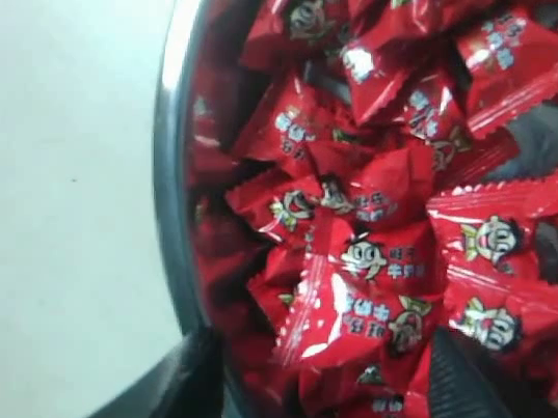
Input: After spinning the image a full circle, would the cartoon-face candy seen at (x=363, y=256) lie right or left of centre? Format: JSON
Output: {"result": "right"}
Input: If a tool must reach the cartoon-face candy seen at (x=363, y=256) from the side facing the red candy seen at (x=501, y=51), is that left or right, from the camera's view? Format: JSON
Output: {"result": "right"}
